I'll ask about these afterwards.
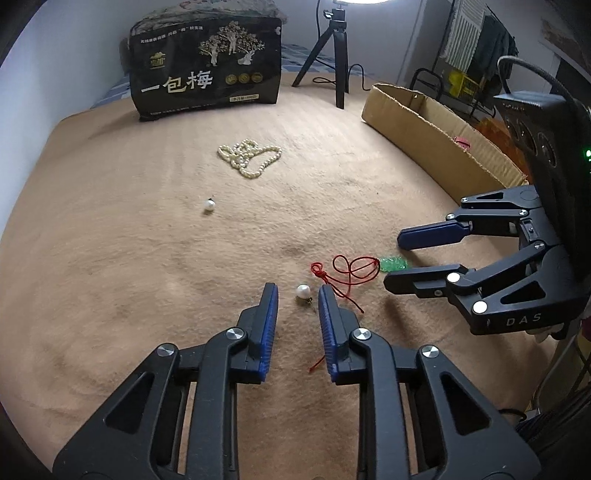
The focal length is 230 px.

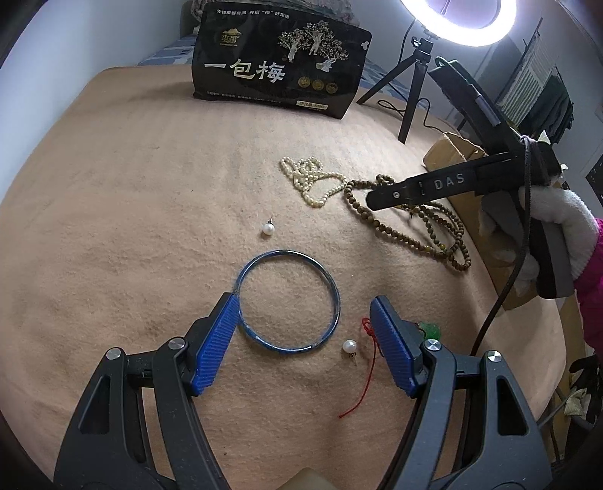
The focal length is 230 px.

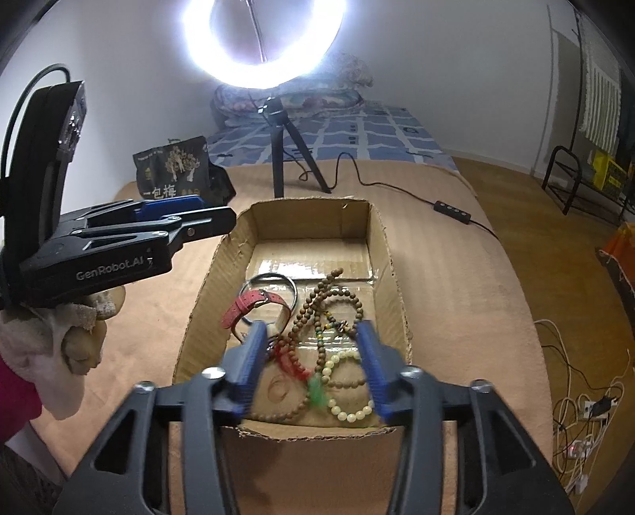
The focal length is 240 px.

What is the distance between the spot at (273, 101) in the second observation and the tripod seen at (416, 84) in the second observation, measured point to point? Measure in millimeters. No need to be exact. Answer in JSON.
{"value_mm": 245}
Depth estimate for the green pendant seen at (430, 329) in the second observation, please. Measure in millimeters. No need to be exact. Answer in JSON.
{"value_mm": 157}
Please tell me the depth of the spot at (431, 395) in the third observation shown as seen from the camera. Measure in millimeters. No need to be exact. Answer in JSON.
{"value_mm": 61}
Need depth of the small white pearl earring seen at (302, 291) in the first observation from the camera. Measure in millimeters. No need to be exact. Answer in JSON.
{"value_mm": 139}
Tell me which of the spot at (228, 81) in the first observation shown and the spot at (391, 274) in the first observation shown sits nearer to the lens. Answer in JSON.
{"value": "spot at (391, 274) in the first observation shown"}
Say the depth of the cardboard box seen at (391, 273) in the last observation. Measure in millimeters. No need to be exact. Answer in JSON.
{"value_mm": 215}
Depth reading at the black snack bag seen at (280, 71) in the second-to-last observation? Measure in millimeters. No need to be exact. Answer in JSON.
{"value_mm": 254}
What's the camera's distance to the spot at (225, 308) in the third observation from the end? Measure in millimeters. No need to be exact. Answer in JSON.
{"value_mm": 128}
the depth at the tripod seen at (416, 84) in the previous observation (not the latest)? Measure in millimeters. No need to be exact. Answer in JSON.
{"value_mm": 296}
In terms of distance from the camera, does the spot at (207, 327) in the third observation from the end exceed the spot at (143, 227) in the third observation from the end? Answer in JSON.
{"value": false}
